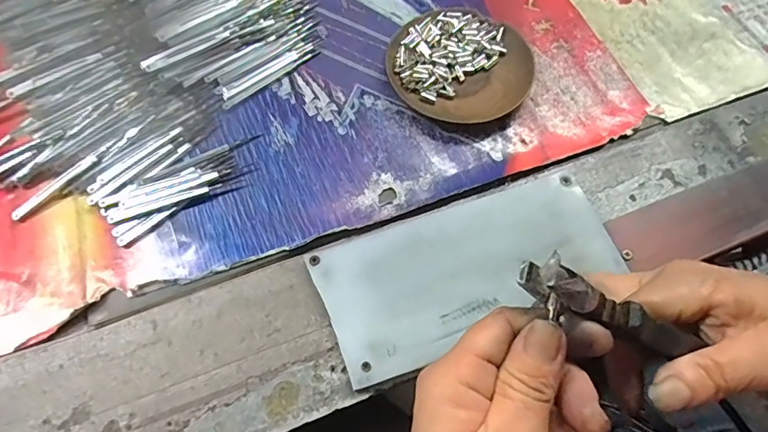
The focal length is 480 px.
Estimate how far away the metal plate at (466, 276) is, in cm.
32.3
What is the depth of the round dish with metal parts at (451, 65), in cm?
39.1
